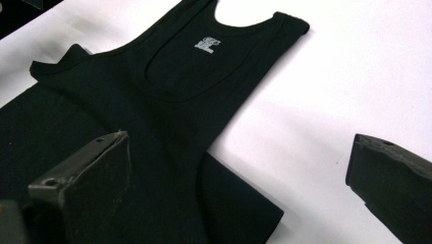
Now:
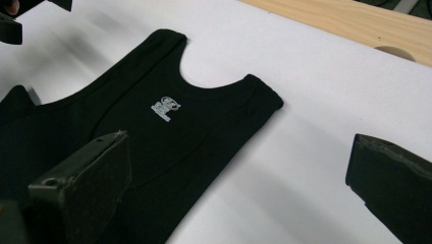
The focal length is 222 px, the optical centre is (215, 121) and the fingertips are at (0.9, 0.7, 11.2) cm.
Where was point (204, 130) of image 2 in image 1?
[243, 54]
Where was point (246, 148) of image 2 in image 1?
[276, 65]
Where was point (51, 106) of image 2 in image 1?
[107, 54]
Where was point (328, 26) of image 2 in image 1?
out of view
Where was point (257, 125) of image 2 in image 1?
[285, 48]
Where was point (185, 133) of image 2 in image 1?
[228, 58]
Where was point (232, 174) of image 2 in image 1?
[268, 85]
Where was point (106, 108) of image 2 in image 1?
[156, 50]
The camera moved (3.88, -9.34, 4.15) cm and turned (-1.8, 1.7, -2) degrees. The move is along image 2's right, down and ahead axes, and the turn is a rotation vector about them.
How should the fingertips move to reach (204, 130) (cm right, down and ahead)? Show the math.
Match in image 1: (243, 54)
Lens distortion: small
Corrected for the turn = (243, 54) rotated by (1.8, -1.7, 2) degrees = (239, 47)
Parallax in y = 47 - 130 = -83 px
Pixels from centre = 47 - 121 = -74 px
Depth = (focal length * move down - pixels from centre * move ahead) / parallax = (222 * (-9.34) - (-74) * 4.15) / (-83) = (-2073.48 - (-307.1)) / (-83) = -1766.38 / (-83) = 21.3 cm
Right of the camera = (x - centre x) * depth / focal length = (204 - 215) * 21.3 / 222 = -1.1 cm
Down from the camera = (y - centre y) * depth / focal length = (130 - 121) * 21.3 / 222 = 0.9 cm
Offset = (right, down, depth) - fingertips = (-1.1, 0.9, 21.3) - (0.9, 0.7, 11.2) = (-2.0, 0.2, 10.1) cm
Between the fingers? no
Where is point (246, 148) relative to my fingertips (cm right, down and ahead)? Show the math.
Match in image 1: (276, 65)
Lens distortion: small
Corrected for the turn = (276, 65) rotated by (1.8, -1.7, 2) degrees = (271, 60)
Parallax in y = 60 - 148 = -88 px
Pixels from centre = 60 - 121 = -61 px
Depth = (focal length * move down - pixels from centre * move ahead) / parallax = (222 * (-9.34) - (-61) * 4.15) / (-88) = (-2073.48 - (-253.15)) / (-88) = -1820.33 / (-88) = 20.7 cm
Right of the camera = (x - centre x) * depth / focal length = (246 - 215) * 20.7 / 222 = 2.9 cm
Down from the camera = (y - centre y) * depth / focal length = (148 - 121) * 20.7 / 222 = 2.5 cm
Offset = (right, down, depth) - fingertips = (2.9, 2.5, 20.7) - (0.9, 0.7, 11.2) = (2.0, 1.8, 9.5) cm
Between the fingers? no
